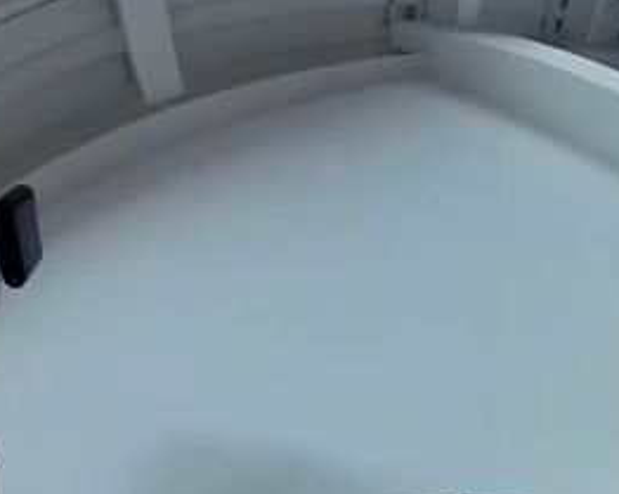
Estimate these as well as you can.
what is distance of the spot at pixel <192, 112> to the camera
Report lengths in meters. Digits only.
0.994
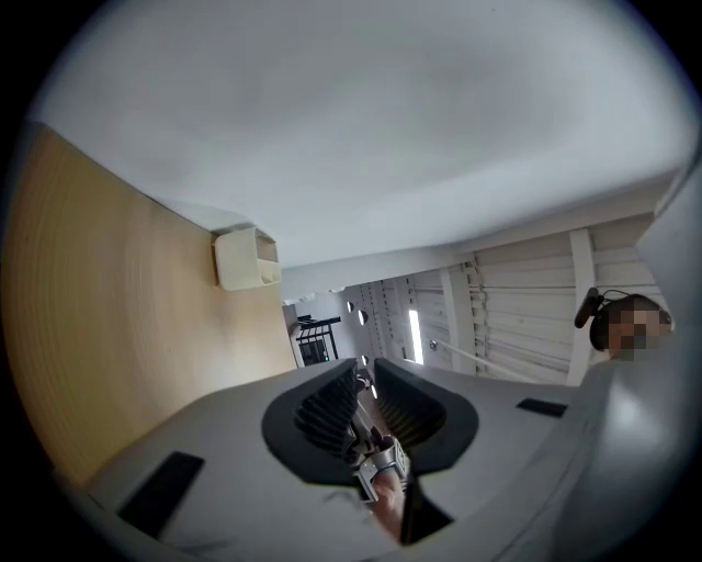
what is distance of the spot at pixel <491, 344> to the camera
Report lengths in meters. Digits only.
1.618
